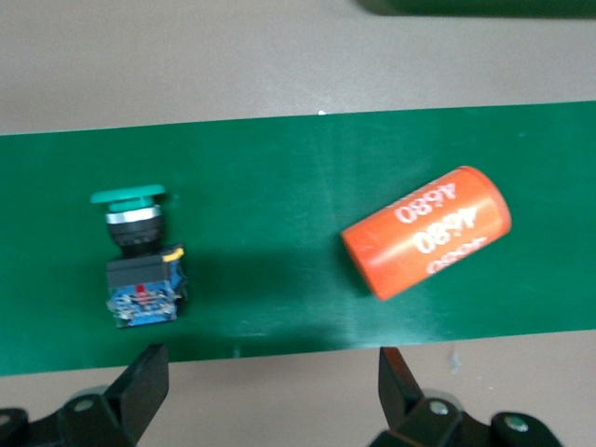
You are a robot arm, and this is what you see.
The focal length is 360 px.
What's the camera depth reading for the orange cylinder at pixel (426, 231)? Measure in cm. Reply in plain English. It's about 19.7 centimeters away.
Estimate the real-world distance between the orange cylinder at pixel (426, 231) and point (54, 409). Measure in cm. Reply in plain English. Roughly 32.9 centimeters.
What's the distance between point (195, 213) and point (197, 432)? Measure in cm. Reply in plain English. Straight line: 20.7 centimeters.
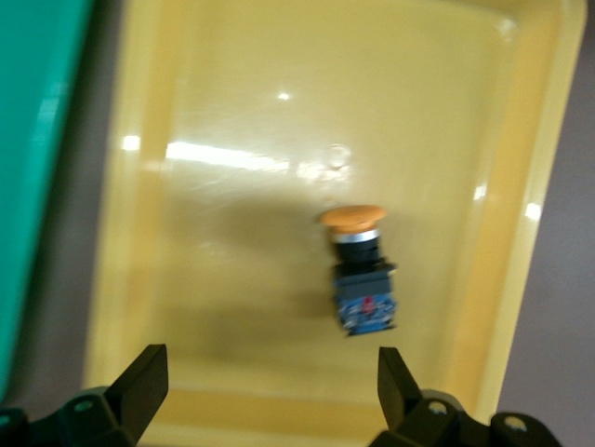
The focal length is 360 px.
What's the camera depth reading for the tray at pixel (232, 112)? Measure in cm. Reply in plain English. It's about 23.1 centimeters away.
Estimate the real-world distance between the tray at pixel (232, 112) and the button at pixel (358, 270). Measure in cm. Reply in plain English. Roughly 12.9 centimeters.
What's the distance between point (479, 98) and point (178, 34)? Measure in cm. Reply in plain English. Straight line: 20.2 centimeters.
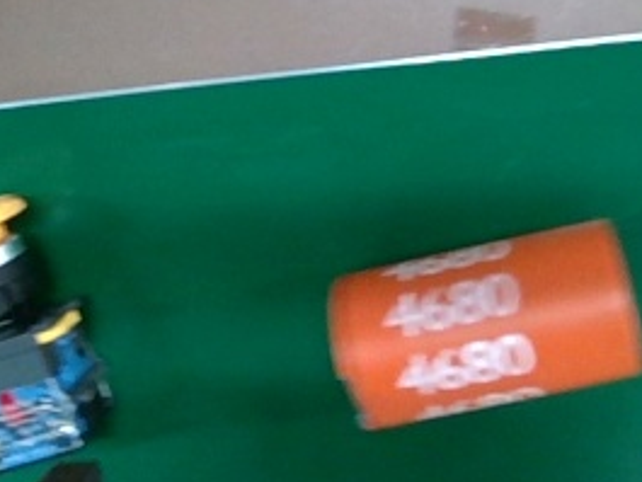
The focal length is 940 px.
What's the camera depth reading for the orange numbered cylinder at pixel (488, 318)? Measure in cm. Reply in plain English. It's about 22.0 centimeters away.
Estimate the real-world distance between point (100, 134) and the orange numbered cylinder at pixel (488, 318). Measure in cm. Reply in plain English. Roughly 13.9 centimeters.
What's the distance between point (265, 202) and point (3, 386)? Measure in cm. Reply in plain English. Straight line: 9.1 centimeters.
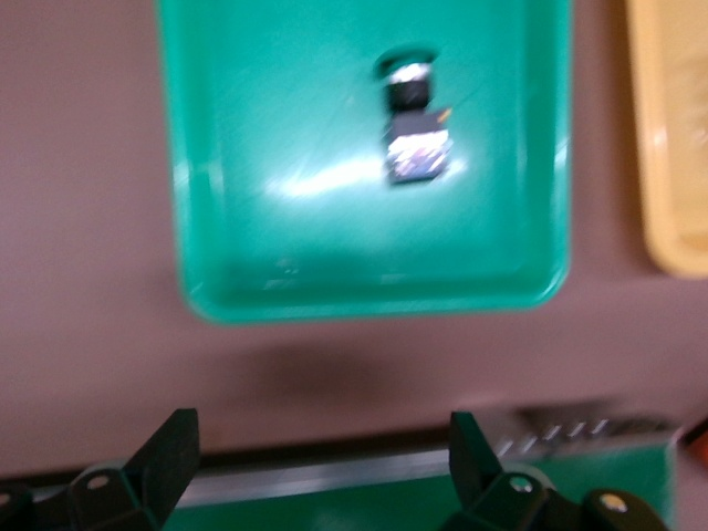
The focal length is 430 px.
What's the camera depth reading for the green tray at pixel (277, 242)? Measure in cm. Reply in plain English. It's about 29.5 centimeters away.
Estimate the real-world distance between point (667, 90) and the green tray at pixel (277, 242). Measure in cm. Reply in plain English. Roughly 28.8 centimeters.
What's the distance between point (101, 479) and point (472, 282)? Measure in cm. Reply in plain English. Straight line: 24.4 centimeters.
